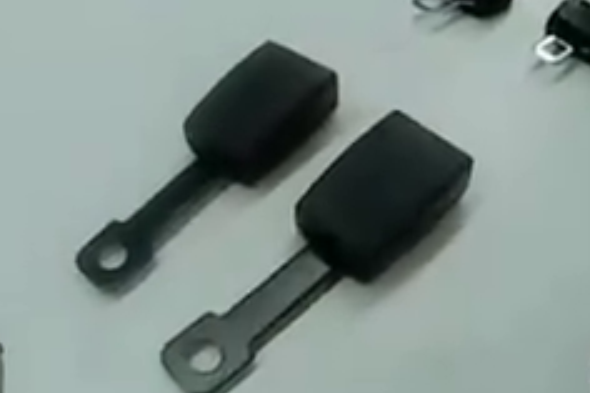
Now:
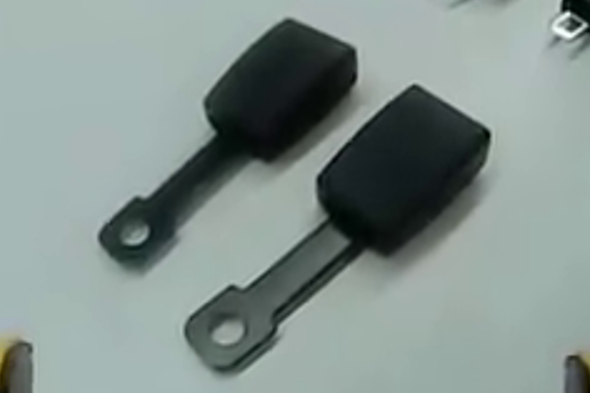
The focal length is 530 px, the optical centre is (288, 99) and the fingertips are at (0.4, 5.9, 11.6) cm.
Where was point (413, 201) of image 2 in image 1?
[393, 228]
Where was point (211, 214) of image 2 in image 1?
[189, 238]
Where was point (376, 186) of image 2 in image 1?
[356, 213]
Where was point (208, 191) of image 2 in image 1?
[187, 215]
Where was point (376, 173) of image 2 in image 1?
[356, 200]
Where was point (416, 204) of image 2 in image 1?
[396, 231]
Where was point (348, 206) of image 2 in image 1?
[327, 233]
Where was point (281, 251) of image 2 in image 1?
[259, 278]
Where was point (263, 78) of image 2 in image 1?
[243, 102]
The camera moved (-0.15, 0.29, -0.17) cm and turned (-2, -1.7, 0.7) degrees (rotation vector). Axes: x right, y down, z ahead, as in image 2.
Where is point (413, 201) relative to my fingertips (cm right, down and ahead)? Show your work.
Match in image 1: (393, 228)
Lens distortion: small
Corrected for the turn = (393, 228) rotated by (2, 1.7, -0.7) degrees = (410, 208)
Shift in y = 208 - 201 = 7 px, too small to triangulate
Estimated depth ≈ 20.8 cm
Right of the camera ≈ 5.1 cm
Down from the camera ≈ 4.1 cm
From the fingertips = (right, down, depth) - fingertips = (5.1, 4.1, 20.8) - (0.4, 5.9, 11.6) = (4.7, -1.8, 9.2) cm
Is that point where the fingertips would close? no
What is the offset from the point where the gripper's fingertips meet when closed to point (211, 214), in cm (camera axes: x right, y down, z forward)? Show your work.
Match in image 1: (189, 238)
Lens distortion: small
Corrected for the turn = (189, 238) rotated by (2, 1.7, -0.7) degrees = (208, 219)
Shift in y = 219 - 214 = 5 px, too small to triangulate
Estimated depth ≈ 22.7 cm
Right of the camera = (x - centre x) · depth / focal length = (211 - 288) · 22.7 / 530 = -3.3 cm
Down from the camera = (y - centre y) · depth / focal length = (214 - 99) · 22.7 / 530 = 4.9 cm
From the fingertips = (right, down, depth) - fingertips = (-3.3, 4.9, 22.7) - (0.4, 5.9, 11.6) = (-3.7, -1.0, 11.1) cm
Is that point where the fingertips would close? no
